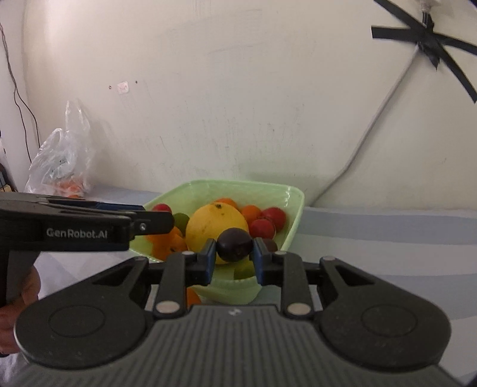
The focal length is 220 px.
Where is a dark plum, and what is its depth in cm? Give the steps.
Pixel: (234, 244)
Edges: (223, 230), (244, 258)
Size in pixels = √((244 − 223)² + (258 − 230)²) = 35 px
Actual size ≈ 2.2 cm
Depth = focal length × actual size ÷ size in pixels = 220 × 2.2 ÷ 35 = 13.8 cm
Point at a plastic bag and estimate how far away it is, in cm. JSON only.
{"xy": [60, 167], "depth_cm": 37.7}
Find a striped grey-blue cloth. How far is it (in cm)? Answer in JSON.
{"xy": [387, 226], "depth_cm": 23.0}
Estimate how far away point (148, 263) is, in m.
0.086
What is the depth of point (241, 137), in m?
0.310
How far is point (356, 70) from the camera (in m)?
0.212
